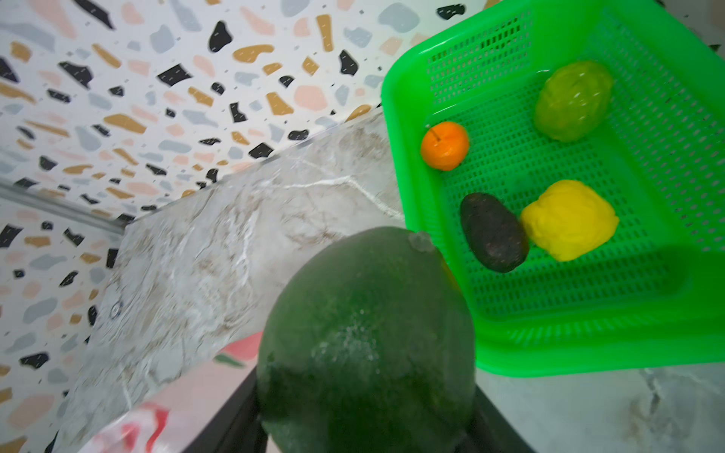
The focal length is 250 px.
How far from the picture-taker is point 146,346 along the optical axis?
19.66 inches

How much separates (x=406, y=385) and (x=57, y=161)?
2.699 feet

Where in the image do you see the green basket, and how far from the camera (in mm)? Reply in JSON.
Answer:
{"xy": [588, 349], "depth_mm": 170}

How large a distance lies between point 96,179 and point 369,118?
2.126 feet

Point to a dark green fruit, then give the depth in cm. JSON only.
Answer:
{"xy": [368, 337], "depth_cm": 6.0}

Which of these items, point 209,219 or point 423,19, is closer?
point 423,19

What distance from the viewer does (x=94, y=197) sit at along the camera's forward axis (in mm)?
644

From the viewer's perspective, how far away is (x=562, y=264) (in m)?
0.269

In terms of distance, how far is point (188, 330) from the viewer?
467 millimetres

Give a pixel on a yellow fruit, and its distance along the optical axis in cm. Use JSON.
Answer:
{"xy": [568, 219], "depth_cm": 22.9}

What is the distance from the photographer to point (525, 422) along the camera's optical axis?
239mm

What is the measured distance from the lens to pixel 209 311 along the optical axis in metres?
0.463

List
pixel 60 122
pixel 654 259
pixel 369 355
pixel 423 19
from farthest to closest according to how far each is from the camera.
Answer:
1. pixel 60 122
2. pixel 423 19
3. pixel 654 259
4. pixel 369 355

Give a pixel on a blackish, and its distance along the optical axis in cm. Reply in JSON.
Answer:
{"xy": [494, 231], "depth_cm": 25.7}

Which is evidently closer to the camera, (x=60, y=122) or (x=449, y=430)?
(x=449, y=430)

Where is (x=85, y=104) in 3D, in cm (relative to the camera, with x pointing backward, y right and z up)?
(-44.5, -47.6, 19.5)

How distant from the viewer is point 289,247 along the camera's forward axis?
1.442 ft

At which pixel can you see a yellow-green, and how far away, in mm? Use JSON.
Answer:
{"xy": [572, 100], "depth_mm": 266}

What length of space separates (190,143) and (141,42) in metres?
0.191

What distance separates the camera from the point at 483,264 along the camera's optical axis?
0.271 metres

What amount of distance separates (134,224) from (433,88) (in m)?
0.816

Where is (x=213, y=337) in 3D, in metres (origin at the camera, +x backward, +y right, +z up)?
(-0.437, -0.246, -0.184)
